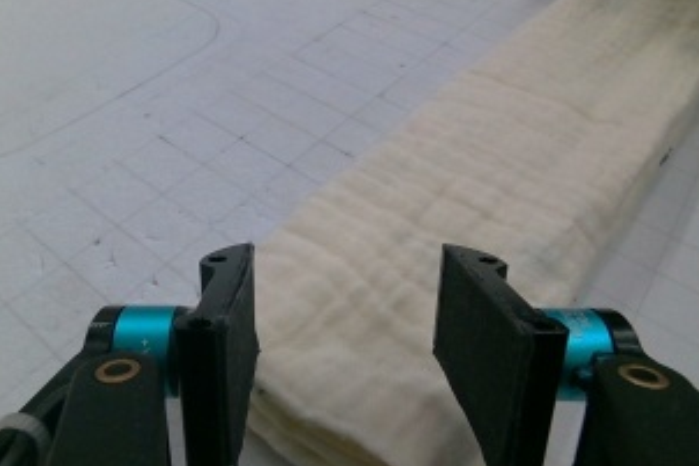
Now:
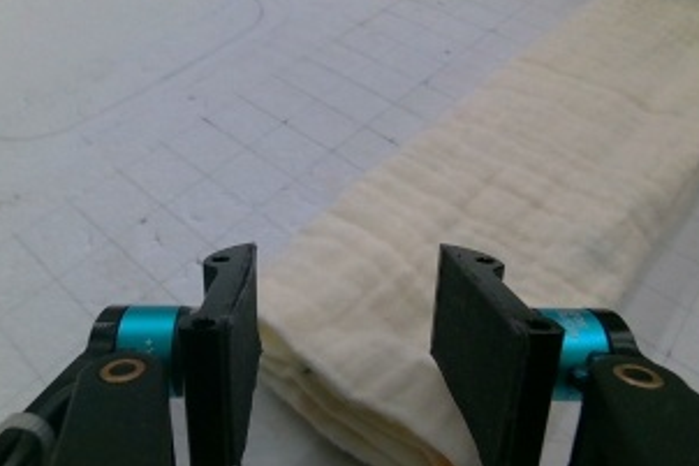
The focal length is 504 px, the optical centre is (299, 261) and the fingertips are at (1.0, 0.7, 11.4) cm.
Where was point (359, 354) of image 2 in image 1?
[312, 372]
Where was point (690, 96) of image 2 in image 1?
[630, 105]
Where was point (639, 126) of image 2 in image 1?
[583, 135]
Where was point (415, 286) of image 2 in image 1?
[369, 300]
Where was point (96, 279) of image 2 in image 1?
[48, 303]
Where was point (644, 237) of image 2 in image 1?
[590, 243]
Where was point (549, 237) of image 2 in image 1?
[499, 247]
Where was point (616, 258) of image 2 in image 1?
[564, 265]
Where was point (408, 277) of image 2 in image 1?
[362, 291]
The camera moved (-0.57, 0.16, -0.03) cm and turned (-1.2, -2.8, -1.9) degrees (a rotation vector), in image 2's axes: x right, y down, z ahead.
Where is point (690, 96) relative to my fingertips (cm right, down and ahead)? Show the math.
In image 1: (630, 105)
Lens distortion: small, but the shift is too small to rely on once the turn is undone
Depth by eye: about 18.1 cm
Right of the camera: about 14.2 cm
Down from the camera: about -6.0 cm
Offset = (right, down, depth) - fingertips = (14.2, -6.0, 18.1) - (1.0, 0.7, 11.4) = (13.2, -6.7, 6.7) cm
Between the fingers? no
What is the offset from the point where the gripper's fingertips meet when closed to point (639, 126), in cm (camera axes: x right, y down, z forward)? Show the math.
In image 1: (583, 135)
Lens distortion: small, but the shift is too small to rely on once the turn is undone
Depth by eye: about 16.9 cm
Right of the camera: about 11.6 cm
Down from the camera: about -4.6 cm
Offset = (right, down, depth) - fingertips = (11.6, -4.6, 16.9) - (1.0, 0.7, 11.4) = (10.6, -5.3, 5.5) cm
Between the fingers? no
